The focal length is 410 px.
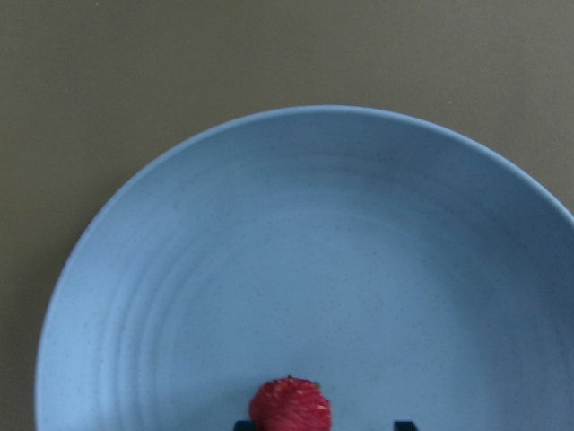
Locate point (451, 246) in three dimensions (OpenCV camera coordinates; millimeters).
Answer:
(66, 13, 167)

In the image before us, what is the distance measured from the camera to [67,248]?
0.649 feet

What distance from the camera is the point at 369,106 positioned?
17.8cm

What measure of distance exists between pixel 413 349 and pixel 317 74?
12.4cm

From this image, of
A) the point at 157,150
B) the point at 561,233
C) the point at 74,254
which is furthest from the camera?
the point at 157,150

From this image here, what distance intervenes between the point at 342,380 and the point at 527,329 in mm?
76

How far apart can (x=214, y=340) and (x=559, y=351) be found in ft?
0.452

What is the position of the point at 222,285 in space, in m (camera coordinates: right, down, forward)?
(-0.029, 0.031, 0.183)

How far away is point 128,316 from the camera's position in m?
0.182

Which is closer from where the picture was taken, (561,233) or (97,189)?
(561,233)

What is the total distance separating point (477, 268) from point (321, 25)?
0.122 meters

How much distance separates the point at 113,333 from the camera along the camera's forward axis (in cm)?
18.1

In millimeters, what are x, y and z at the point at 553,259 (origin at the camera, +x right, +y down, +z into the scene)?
(96, 16, 150)

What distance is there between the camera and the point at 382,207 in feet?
0.564

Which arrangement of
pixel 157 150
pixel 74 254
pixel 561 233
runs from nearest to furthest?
pixel 561 233 → pixel 74 254 → pixel 157 150

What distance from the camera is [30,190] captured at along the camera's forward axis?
0.661ft

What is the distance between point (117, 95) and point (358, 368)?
0.541 feet

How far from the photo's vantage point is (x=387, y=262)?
0.174 meters

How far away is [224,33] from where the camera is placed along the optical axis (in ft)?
0.619

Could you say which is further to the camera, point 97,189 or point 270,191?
point 97,189

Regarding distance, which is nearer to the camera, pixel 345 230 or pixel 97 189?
pixel 345 230

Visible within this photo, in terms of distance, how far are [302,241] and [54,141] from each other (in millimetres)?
130

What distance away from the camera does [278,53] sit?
0.607 feet
